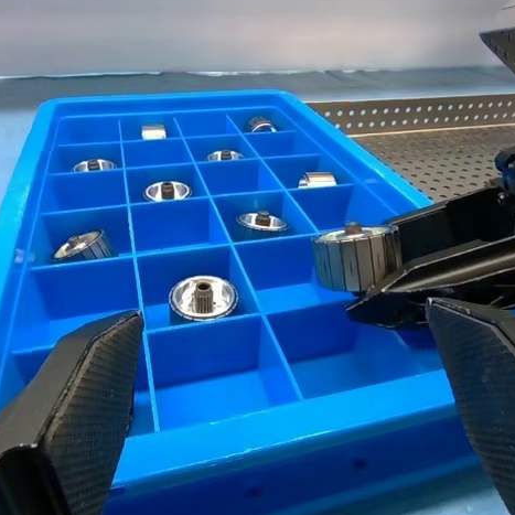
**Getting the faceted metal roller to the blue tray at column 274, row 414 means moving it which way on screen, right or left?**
left

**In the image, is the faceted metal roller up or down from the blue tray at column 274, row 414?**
up

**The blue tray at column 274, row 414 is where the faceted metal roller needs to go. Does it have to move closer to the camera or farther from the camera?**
closer

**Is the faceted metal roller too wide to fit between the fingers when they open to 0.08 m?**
nope

